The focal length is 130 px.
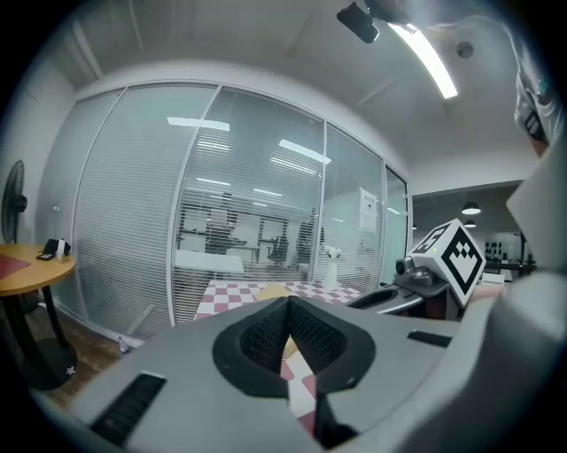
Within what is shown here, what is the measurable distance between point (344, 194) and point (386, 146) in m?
1.467

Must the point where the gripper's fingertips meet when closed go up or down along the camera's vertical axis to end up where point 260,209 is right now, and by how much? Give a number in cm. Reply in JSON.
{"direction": "up", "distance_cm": 18.6}

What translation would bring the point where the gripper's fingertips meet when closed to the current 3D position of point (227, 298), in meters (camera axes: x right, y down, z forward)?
(-0.302, 0.303, 0.484)

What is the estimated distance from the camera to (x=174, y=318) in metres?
0.676

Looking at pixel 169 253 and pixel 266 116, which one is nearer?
pixel 169 253

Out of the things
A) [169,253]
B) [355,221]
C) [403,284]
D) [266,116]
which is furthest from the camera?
[355,221]

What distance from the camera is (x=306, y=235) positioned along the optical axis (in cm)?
106.9

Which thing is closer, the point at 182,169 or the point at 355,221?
the point at 182,169

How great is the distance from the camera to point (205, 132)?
0.782 meters

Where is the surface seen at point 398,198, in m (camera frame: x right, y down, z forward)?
(1.774, -0.462, 1.730)

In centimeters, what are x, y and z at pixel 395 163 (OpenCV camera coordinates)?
(179.1, -105.8, 170.2)

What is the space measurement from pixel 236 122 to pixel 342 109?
1405 mm

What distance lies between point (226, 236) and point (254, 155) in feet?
2.081

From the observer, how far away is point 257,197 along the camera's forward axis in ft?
3.056

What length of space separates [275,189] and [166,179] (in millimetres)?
786

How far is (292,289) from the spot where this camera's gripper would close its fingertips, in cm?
81.9

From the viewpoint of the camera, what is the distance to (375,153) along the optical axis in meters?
1.469

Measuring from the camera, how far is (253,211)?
0.922m

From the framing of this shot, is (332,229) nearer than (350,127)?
Yes

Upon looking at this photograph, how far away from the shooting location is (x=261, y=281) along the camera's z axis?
3.014 feet

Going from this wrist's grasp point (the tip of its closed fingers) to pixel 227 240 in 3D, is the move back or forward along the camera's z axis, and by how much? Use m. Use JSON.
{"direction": "forward", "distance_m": 0.744}

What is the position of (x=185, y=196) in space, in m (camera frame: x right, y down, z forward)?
(-0.661, -0.204, 0.751)

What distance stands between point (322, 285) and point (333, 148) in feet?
4.264

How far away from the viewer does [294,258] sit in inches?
40.49

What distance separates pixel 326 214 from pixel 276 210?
1.479 ft

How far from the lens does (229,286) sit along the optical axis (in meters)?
0.751

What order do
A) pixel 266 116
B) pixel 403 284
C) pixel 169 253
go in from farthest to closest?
pixel 266 116, pixel 169 253, pixel 403 284
